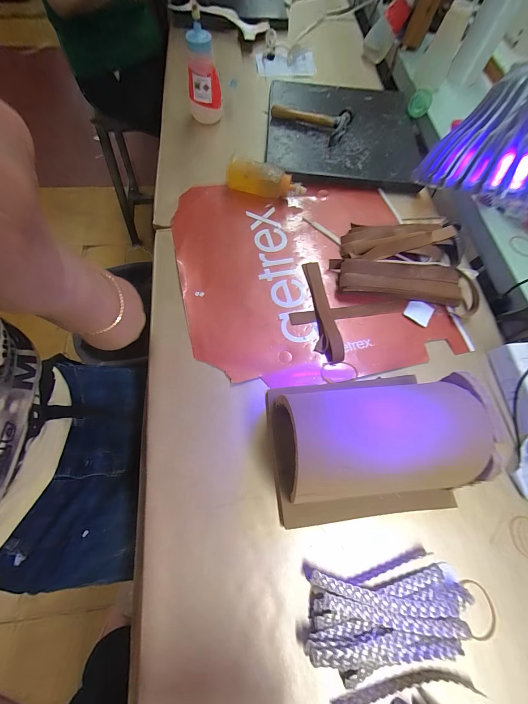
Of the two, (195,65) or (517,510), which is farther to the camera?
(195,65)

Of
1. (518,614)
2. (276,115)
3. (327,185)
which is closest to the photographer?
(518,614)

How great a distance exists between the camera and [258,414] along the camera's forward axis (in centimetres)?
37.0

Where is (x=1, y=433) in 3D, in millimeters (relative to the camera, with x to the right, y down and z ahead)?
(-223, 69, 240)

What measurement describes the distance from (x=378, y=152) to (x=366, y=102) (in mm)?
211

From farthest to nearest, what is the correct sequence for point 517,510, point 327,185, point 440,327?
1. point 327,185
2. point 440,327
3. point 517,510

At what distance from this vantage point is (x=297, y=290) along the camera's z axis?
1.476 feet

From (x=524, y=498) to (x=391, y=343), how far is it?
24.5 cm

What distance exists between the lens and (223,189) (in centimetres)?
52.5

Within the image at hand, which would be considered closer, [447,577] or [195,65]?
[447,577]

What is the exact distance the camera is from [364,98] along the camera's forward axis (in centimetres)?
65.2

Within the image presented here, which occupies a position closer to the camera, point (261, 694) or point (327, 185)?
point (261, 694)

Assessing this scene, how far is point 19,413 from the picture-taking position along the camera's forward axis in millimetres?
256

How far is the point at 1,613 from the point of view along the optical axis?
31.84 inches

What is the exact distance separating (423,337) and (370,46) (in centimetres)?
78.4

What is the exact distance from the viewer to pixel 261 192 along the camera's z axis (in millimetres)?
516

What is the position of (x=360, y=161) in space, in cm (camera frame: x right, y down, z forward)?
(18.6, -36.7, 54.4)

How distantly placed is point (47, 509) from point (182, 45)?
2.687ft

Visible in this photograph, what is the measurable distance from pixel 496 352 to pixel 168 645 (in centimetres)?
52.6

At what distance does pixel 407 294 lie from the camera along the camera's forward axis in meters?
0.43

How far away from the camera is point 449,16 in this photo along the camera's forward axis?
1.821ft

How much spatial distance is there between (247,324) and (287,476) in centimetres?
21.3

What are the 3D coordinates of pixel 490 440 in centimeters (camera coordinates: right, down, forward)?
(21.6, 8.4, 27.0)
